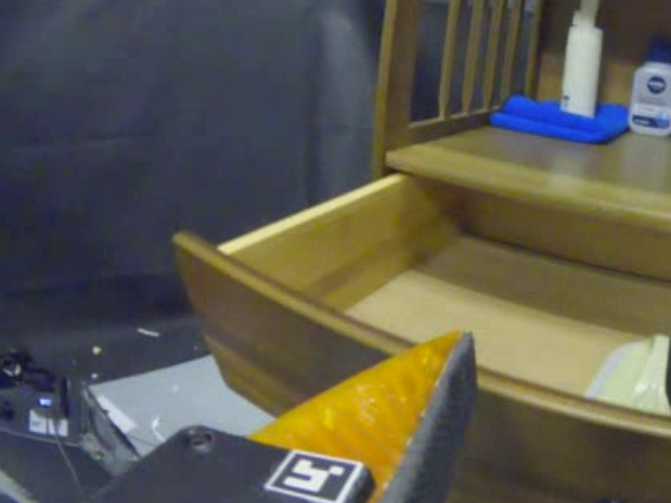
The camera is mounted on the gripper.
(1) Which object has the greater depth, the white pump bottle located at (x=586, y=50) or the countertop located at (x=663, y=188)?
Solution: the white pump bottle
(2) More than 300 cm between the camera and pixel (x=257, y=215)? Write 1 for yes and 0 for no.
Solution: 0
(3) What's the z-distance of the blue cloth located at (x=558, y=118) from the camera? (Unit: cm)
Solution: 50.8 cm
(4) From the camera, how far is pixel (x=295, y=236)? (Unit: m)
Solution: 0.363 m
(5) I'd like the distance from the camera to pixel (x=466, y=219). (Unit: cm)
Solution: 52.1 cm
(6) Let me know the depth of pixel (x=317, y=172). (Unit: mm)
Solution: 1315 mm
